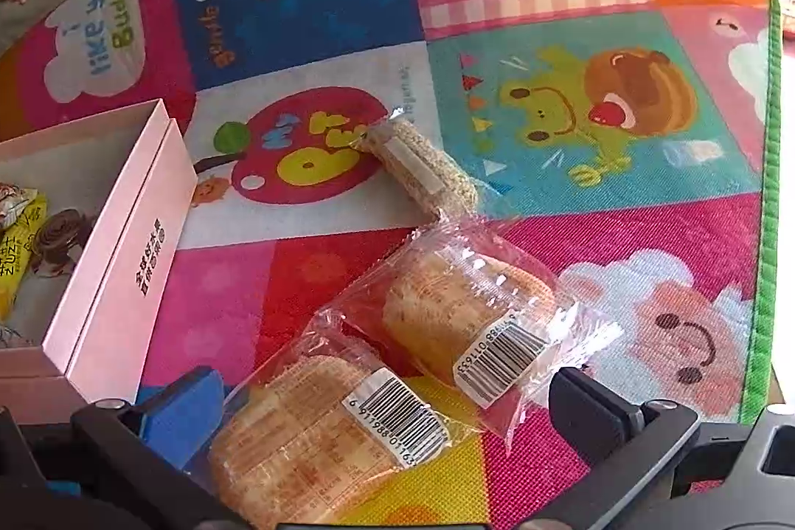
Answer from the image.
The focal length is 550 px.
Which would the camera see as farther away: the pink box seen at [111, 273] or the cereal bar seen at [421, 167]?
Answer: the cereal bar
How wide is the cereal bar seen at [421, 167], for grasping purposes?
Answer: about 3.0 cm
